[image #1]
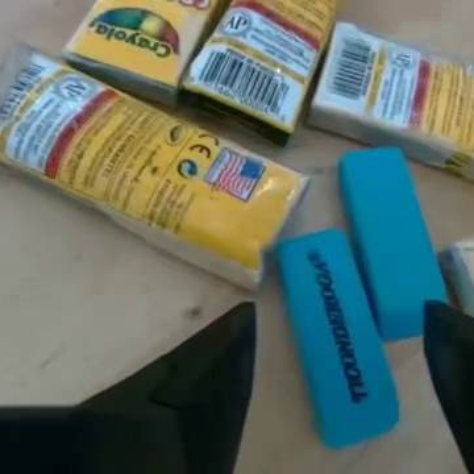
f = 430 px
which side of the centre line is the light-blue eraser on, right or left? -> right
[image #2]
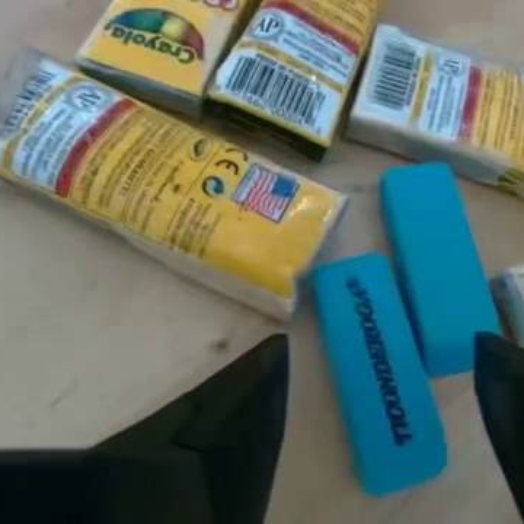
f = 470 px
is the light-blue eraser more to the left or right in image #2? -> right
